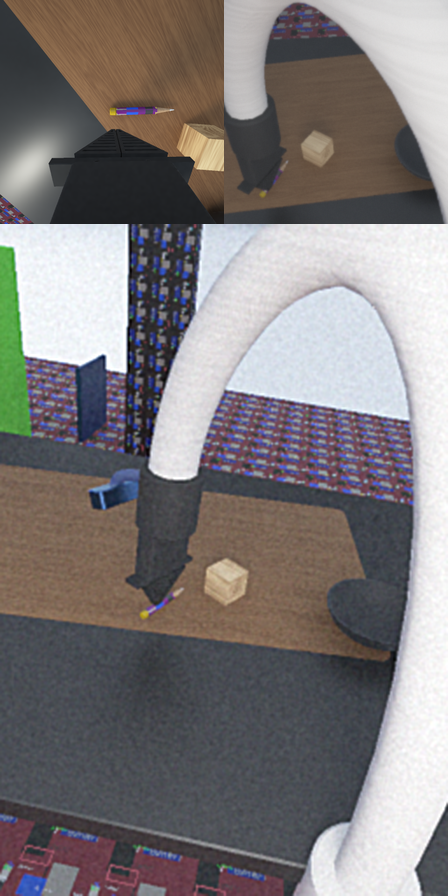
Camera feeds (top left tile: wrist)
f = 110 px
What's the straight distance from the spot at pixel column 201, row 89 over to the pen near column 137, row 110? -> 87 mm
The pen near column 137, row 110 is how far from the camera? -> 148 mm
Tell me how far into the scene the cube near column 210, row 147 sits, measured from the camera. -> 129 mm
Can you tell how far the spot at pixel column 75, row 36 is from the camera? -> 129 mm
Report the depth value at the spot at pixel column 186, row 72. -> 143 mm
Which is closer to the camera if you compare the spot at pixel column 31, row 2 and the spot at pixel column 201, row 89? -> the spot at pixel column 31, row 2
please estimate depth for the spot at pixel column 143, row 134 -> 170 mm
